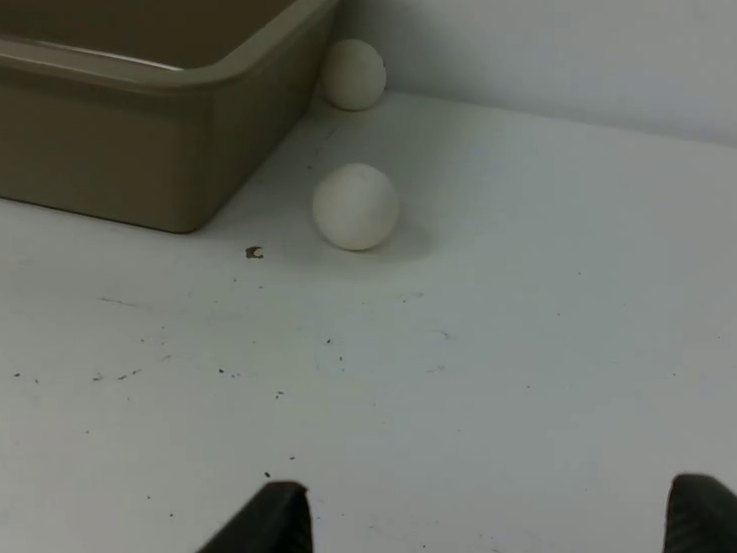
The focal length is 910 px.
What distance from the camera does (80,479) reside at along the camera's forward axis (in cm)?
31.4

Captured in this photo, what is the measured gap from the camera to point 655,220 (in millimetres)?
476

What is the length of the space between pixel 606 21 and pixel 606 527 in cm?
34.3

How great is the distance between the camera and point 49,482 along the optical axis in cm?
31.3

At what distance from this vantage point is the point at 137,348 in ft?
1.216

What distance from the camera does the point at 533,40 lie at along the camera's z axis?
1.838 feet

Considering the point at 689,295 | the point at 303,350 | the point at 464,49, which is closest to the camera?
the point at 303,350

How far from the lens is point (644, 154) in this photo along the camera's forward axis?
0.540 metres

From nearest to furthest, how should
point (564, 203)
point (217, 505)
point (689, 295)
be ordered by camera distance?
point (217, 505), point (689, 295), point (564, 203)

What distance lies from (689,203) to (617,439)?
8.00 inches

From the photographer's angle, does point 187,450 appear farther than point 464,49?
No

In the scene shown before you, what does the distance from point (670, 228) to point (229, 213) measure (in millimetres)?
227

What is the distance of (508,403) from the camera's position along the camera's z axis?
352 mm

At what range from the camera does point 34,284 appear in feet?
1.318

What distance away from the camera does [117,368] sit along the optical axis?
0.361 metres

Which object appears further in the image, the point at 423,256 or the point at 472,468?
the point at 423,256

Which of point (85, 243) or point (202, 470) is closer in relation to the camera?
point (202, 470)

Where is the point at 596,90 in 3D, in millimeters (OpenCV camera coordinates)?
(143, -117, 568)

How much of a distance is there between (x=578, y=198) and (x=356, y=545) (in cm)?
26.3

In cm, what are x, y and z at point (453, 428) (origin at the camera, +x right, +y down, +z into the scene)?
(3.2, 5.7, 34.0)

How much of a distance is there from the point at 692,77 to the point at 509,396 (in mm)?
293

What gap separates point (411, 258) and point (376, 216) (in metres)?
0.030

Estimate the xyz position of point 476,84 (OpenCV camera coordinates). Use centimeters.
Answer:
(7.0, -12.3, 58.6)
